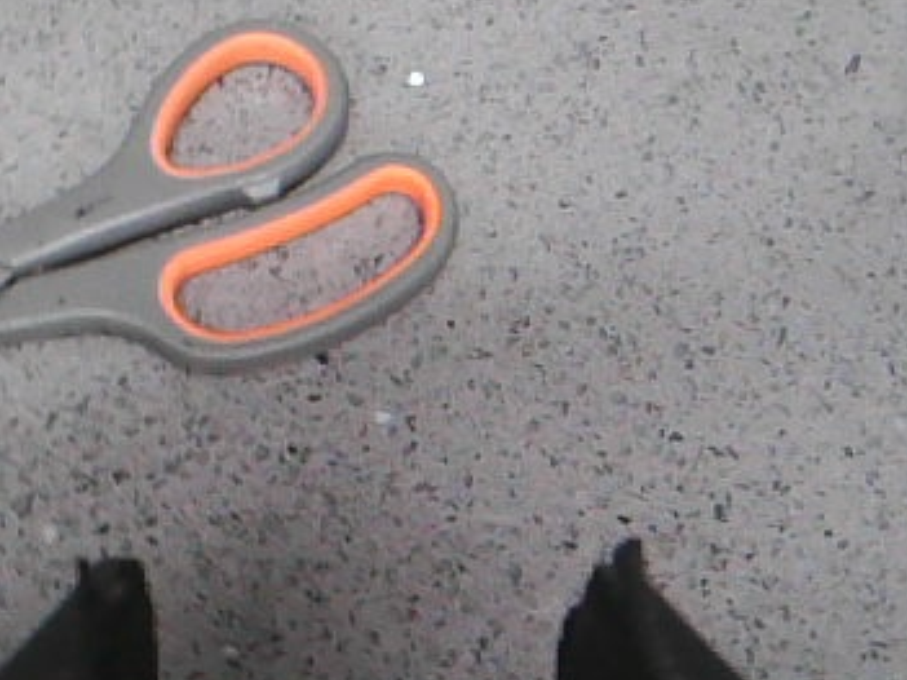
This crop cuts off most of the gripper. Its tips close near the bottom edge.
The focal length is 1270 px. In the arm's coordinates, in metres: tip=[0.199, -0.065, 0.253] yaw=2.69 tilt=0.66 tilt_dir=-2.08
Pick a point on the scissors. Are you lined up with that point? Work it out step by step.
Scissors: pixel (91, 262)
Going straight down, the gripper lands at: (310, 672)
Offset right in the image ≈ -0.049 m
Offset up in the image ≈ 0.081 m
Image right, in the arm's axes = (cos(yaw), sin(yaw)) = (cos(2.69), sin(2.69)) = (-0.900, 0.436)
Image up, in the arm's axes = (-sin(yaw), cos(yaw)) = (-0.436, -0.900)
Move = offset right · image right + offset up · image up = -0.049 · (-0.900, 0.436) + 0.081 · (-0.436, -0.900) = (0.009, -0.094) m
Goal = tip + move = (0.199, -0.065) + (0.009, -0.094) = (0.208, -0.159) m
Length of the move = √(0.009² + (-0.094)²) = 0.094 m
Lined up (within 0.02 m)? 0.094 ≥ 0.02, so no
